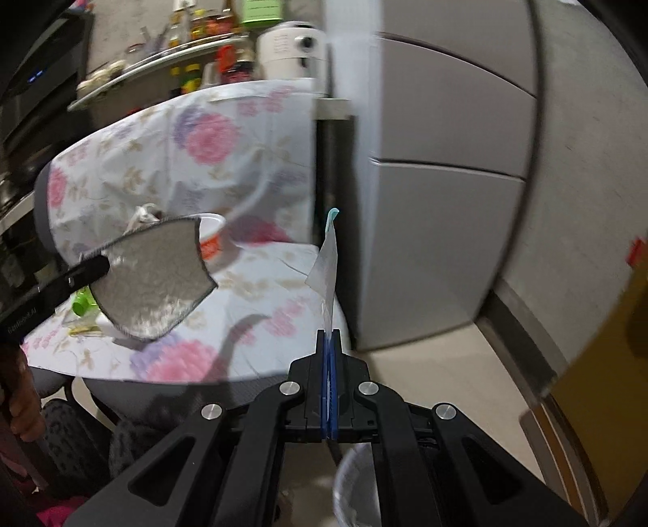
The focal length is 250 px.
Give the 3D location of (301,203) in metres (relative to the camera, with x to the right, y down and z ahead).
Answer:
(-0.050, -0.145, 0.480)

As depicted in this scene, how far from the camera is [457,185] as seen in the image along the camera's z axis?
498mm

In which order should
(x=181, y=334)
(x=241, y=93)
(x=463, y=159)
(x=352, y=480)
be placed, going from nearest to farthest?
1. (x=181, y=334)
2. (x=352, y=480)
3. (x=241, y=93)
4. (x=463, y=159)

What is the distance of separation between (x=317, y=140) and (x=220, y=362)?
525mm

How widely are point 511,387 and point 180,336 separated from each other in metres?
0.97

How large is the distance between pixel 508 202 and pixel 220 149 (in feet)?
2.46

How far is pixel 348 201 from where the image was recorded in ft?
2.12

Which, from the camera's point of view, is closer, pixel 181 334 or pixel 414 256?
pixel 181 334

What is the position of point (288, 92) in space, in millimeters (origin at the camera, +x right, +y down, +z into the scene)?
(-73, -361, 388)

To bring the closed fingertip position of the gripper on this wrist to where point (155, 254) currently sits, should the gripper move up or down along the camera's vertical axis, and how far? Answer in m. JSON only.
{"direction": "up", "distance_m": 0.057}

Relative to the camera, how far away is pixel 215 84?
1.922ft

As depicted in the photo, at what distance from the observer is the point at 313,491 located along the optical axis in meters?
0.45

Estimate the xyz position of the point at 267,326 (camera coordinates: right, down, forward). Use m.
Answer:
(-0.073, 0.063, 0.303)

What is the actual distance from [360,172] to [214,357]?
0.50 metres

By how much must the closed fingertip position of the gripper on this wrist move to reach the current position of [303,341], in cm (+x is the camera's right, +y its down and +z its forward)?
(-2.7, 3.9, 15.1)

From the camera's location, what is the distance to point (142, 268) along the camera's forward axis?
176 millimetres

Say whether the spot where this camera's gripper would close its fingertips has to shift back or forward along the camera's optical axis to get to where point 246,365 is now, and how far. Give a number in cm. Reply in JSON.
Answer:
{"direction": "forward", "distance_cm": 12.6}

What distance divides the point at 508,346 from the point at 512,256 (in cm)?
35.0

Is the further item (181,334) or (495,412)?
(495,412)

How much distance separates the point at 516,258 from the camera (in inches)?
27.58

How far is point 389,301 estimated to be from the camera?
684mm

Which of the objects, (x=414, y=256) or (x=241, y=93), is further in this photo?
(x=414, y=256)

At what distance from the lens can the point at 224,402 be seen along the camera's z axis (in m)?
0.22

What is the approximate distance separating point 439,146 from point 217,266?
51.3 cm

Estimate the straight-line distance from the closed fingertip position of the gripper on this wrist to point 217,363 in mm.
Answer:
191

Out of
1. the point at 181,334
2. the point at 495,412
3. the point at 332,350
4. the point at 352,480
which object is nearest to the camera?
the point at 332,350

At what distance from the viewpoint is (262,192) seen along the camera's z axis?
0.46m
